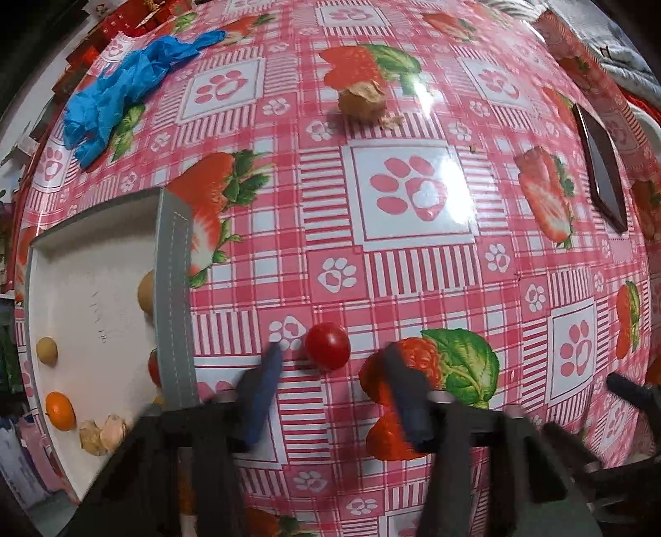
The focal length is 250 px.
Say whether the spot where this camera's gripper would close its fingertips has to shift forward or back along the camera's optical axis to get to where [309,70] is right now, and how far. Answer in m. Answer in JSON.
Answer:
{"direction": "forward", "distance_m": 0.021}

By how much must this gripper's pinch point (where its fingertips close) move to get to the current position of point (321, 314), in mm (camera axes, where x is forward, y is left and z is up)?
(3, 6, 18)

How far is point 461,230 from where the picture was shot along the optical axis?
0.137m

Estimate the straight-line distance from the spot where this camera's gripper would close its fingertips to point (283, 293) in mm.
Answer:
39

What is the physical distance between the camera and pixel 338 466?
4.85 inches

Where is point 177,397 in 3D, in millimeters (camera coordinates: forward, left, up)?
(106, 82, -60)

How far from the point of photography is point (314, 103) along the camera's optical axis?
0.483 ft

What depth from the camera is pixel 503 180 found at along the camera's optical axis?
14.0cm

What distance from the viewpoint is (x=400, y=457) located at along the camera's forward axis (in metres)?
0.123

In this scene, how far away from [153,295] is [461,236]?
17.6 cm

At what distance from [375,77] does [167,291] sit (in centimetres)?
20.7

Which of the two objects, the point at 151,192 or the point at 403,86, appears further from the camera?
the point at 403,86

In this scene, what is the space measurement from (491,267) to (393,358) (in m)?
0.090

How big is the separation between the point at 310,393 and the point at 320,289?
0.057 m

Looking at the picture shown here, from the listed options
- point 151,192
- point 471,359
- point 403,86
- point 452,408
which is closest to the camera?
point 452,408

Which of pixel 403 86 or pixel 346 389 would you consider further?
pixel 403 86

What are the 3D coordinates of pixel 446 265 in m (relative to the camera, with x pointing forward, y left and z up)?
(0.135, -0.064, 0.009)

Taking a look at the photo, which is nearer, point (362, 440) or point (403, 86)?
point (362, 440)

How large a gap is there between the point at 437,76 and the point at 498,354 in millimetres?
222

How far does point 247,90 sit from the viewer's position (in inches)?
5.94

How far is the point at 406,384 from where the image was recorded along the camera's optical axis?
0.080 m

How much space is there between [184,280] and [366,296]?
0.104 meters

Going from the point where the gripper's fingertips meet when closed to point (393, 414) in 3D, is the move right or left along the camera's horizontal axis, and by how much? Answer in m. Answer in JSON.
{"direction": "right", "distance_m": 0.034}

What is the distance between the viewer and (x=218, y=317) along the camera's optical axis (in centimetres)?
13.4

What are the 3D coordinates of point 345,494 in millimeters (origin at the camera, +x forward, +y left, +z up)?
(121, -8, -135)

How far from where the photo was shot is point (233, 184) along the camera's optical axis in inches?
5.58

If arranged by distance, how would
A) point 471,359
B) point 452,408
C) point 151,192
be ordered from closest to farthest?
point 452,408 < point 151,192 < point 471,359
